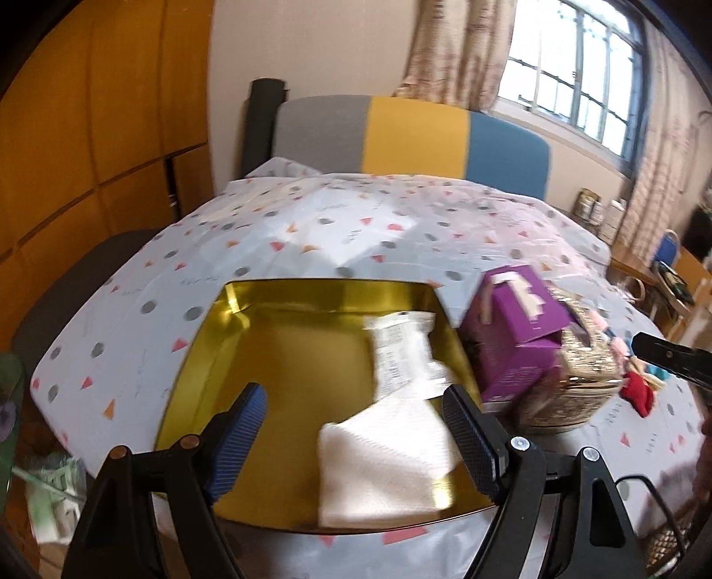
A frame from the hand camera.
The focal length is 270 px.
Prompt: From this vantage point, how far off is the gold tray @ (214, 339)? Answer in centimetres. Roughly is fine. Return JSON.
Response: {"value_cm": 30}

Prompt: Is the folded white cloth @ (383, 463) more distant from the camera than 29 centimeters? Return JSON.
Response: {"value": false}

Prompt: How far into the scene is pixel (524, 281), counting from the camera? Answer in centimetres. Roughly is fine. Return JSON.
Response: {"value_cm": 23}

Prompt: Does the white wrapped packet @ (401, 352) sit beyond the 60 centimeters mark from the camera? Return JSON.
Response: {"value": false}

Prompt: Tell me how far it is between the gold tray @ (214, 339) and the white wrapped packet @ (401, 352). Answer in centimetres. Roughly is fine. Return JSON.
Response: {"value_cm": 22}

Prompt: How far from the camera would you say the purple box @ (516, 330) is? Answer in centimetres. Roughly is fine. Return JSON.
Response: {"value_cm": 20}

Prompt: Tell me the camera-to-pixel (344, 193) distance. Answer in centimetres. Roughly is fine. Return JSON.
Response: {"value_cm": 65}

